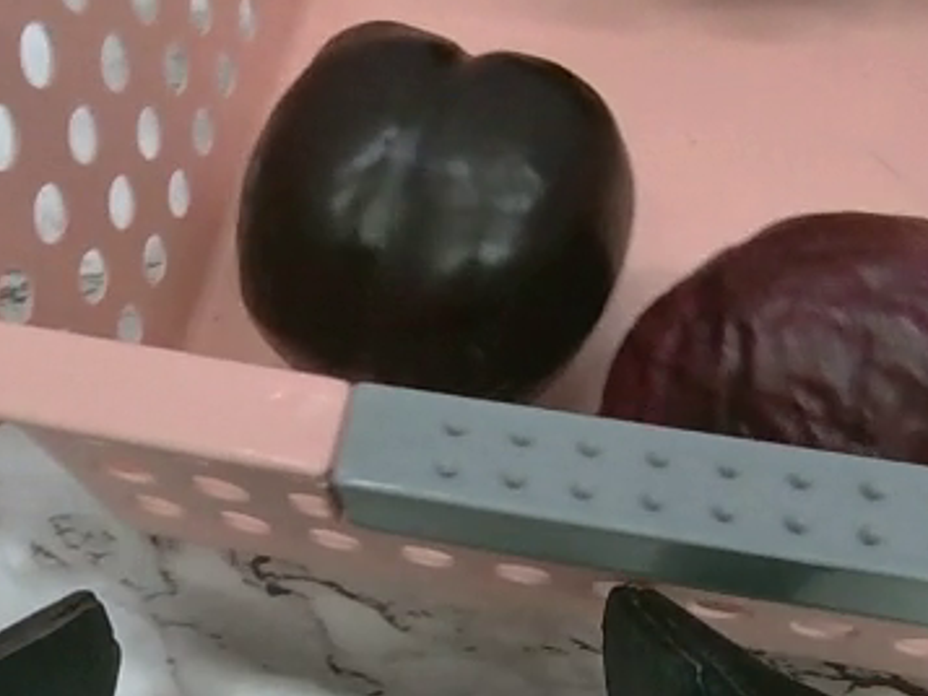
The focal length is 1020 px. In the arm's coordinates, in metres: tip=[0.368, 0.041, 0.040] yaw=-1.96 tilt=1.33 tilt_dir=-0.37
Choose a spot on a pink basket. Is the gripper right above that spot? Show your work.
Pink basket: pixel (22, 266)
Going straight down, the gripper lands at: (355, 612)
Error right in the image ~ -0.045 m
Error up in the image ~ 0.043 m
Image right, in the arm's axes = (cos(yaw), sin(yaw)) = (cos(-1.96), sin(-1.96)) = (-0.379, -0.925)
Image up, in the arm's axes = (-sin(yaw), cos(yaw)) = (0.925, -0.379)
Move = error right * image right + error up * image up = -0.045 * (-0.379, -0.925) + 0.043 * (0.925, -0.379) = (0.057, 0.025) m
Goal = tip + move = (0.368, 0.041) + (0.057, 0.025) = (0.425, 0.066) m
Distance to move = sqrt(0.057**2 + 0.025**2) = 0.062 m
Lined up (within 0.02 m)? 0.062 >= 0.02, so no
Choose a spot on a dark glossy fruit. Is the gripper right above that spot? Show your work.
Dark glossy fruit: pixel (877, 336)
Going straight down, the gripper lands at: (355, 612)
Error right in the image ~ 0.070 m
Error up in the image ~ 0.024 m
Image right, in the arm's axes = (cos(yaw), sin(yaw)) = (cos(-1.96), sin(-1.96)) = (-0.379, -0.925)
Image up, in the arm's axes = (-sin(yaw), cos(yaw)) = (0.925, -0.379)
Move = error right * image right + error up * image up = 0.070 * (-0.379, -0.925) + 0.024 * (0.925, -0.379) = (-0.004, -0.074) m
Goal = tip + move = (0.368, 0.041) + (-0.004, -0.074) = (0.364, -0.033) m
Distance to move = sqrt((-0.004)**2 + (-0.074)**2) = 0.074 m
Lined up (within 0.02 m)? 0.074 >= 0.02, so no
